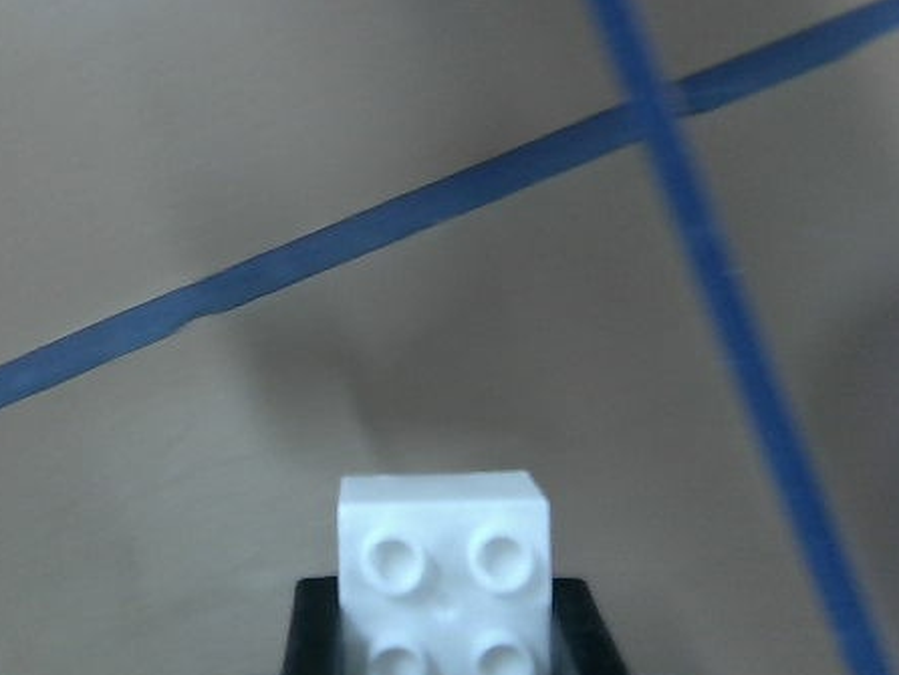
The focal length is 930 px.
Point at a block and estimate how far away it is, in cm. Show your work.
Pixel: (442, 553)
Endpoints: (339, 591), (549, 591)
Apparent size = 549 - 339 = 210 px
True size ≈ 3.3 cm
Distance from the camera = focal length · true size / apparent size = 930 · 3.3 / 210 = 14.6 cm
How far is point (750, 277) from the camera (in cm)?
22.1
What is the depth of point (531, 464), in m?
0.222
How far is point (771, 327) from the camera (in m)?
0.220
